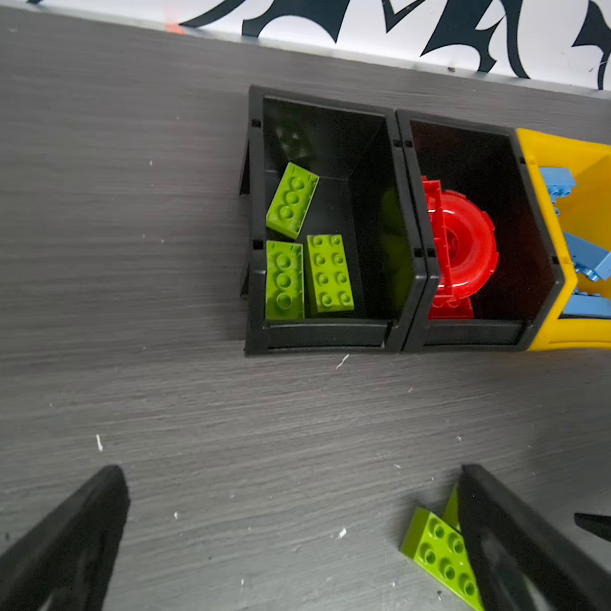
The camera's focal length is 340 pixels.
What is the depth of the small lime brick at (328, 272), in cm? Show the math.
Actual size ~ 3.5 cm
Opposite edges: (307, 275), (347, 271)
Size in the image = sqrt((347 - 307)**2 + (275 - 271)**2) = 40 px
Distance from the camera = focal length * actual size / size in the image = 340 * 3.5 / 40 = 29.8 cm
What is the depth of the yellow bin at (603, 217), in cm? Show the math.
Actual size ~ 18.4 cm
Opposite edges: (593, 143), (604, 348)
Size in the image = sqrt((604 - 593)**2 + (348 - 143)**2) = 205 px
Distance from the camera = focal length * actual size / size in the image = 340 * 18.4 / 205 = 30.5 cm
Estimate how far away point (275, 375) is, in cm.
26.9
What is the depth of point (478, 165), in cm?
33.6
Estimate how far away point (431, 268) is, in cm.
23.6
